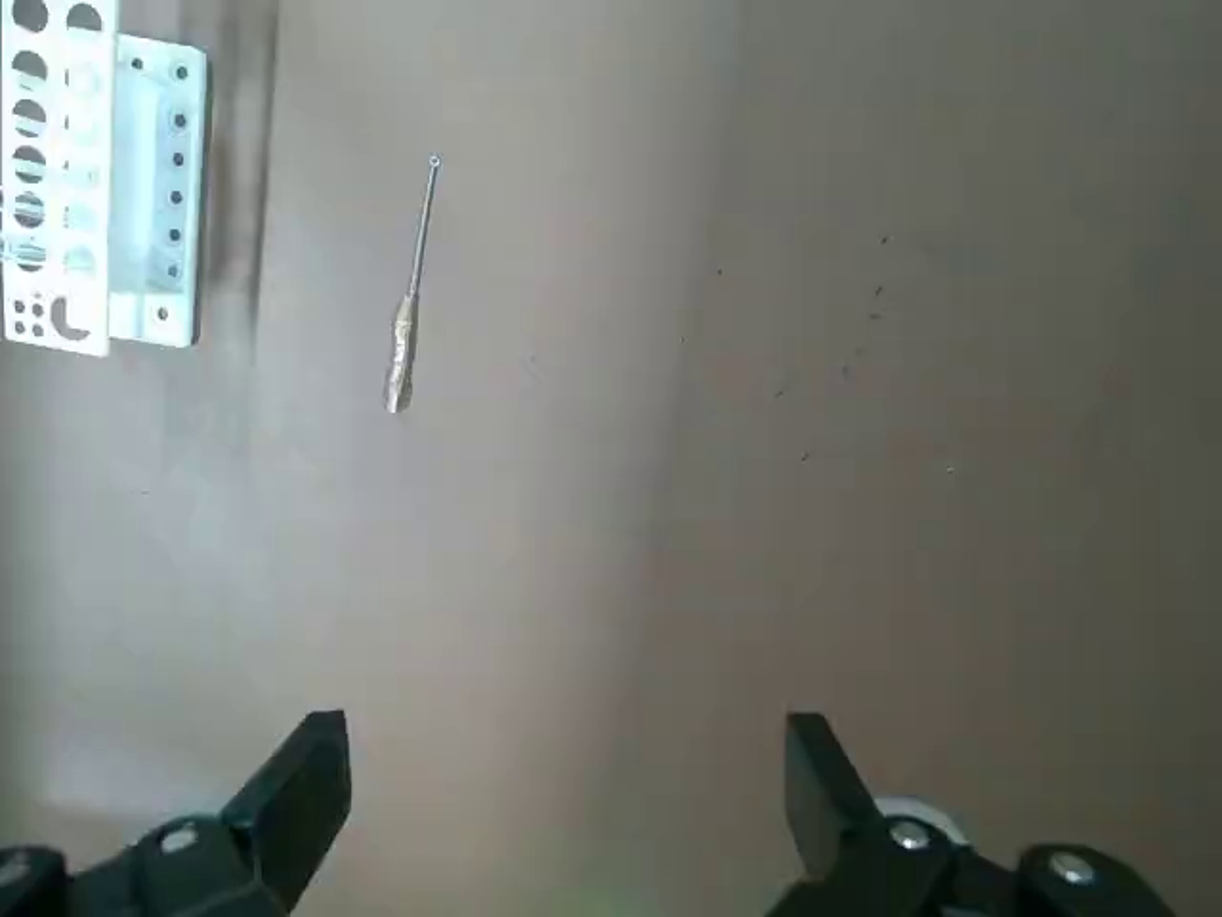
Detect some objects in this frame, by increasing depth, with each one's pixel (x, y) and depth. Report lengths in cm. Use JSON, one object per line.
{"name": "white perforated metal bracket", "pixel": [102, 130], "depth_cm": 47.4}
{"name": "silver metal tool", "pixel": [405, 321], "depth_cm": 57.4}

